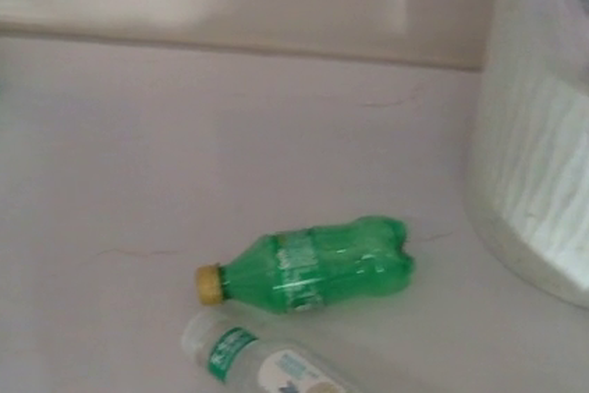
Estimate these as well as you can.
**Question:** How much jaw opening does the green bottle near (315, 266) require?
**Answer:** 5.8 centimetres.

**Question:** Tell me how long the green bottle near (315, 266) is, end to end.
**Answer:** 15.2 centimetres.

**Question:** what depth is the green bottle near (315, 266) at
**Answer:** 38.7 centimetres.

